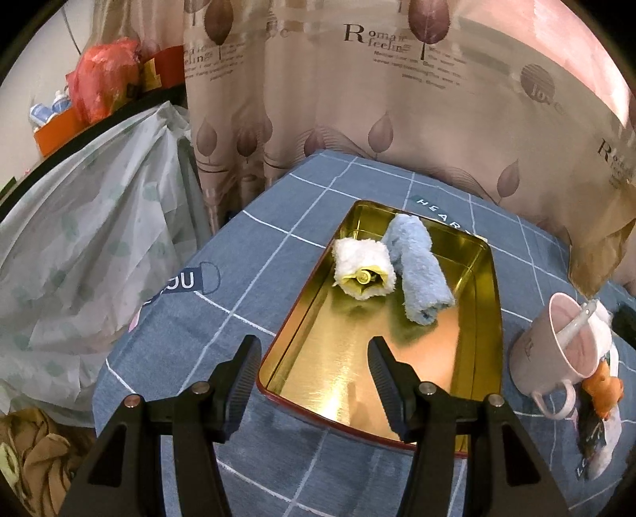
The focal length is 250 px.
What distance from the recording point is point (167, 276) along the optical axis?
0.574m

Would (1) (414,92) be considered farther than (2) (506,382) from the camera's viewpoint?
Yes

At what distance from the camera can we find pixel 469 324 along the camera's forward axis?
215mm

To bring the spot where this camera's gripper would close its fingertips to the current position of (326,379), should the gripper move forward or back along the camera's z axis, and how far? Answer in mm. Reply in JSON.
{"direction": "forward", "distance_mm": 57}

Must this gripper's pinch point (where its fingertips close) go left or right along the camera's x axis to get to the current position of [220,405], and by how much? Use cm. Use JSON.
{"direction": "left", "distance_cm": 3.0}

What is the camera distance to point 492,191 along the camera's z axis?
1.261ft

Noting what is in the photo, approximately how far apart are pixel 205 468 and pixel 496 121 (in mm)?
543

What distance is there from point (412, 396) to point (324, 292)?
17.3 cm

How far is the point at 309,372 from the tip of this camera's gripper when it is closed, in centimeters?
7.6

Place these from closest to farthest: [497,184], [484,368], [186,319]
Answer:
[484,368] → [186,319] → [497,184]

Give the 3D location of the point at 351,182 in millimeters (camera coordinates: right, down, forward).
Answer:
(65, -157, 394)

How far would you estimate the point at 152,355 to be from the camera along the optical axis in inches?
7.30

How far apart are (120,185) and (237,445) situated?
1.924ft

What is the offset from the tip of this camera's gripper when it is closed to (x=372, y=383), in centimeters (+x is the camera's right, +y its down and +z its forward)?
(5.0, 5.7, 5.5)

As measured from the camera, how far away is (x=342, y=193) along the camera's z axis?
0.368m

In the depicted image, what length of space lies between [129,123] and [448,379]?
0.752m

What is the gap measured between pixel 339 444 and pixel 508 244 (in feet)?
1.276

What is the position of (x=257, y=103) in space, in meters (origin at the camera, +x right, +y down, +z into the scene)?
(-0.137, -0.418, 0.481)

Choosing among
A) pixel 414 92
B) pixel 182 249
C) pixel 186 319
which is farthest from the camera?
pixel 182 249

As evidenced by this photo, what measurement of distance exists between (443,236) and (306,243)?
0.168 meters

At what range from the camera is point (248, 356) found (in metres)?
0.096

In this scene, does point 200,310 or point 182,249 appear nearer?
point 200,310

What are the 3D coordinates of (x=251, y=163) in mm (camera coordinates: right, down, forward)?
(-173, -305, 609)

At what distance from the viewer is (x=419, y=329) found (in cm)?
21.8

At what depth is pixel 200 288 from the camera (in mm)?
238

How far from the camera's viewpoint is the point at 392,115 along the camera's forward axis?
0.377 metres

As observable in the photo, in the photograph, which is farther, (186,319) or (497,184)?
(497,184)
